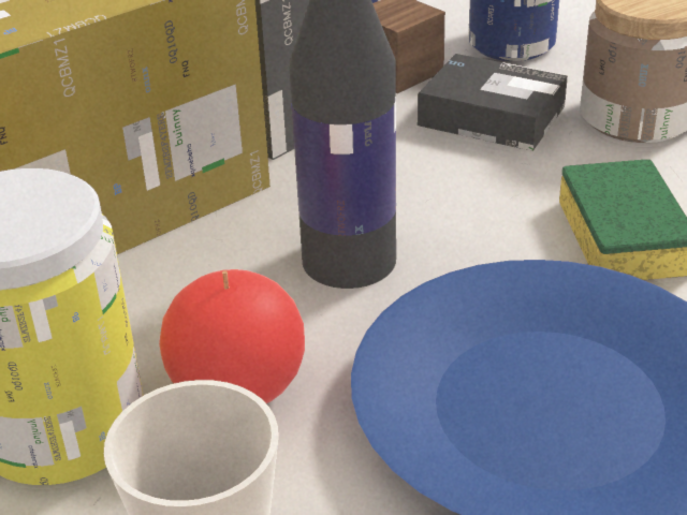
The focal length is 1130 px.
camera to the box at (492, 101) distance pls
81.8 cm

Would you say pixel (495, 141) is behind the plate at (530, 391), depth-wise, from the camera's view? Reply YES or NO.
YES

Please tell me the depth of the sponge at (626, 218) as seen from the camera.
69.1 cm

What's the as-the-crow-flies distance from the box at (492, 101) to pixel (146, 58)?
26.8 cm

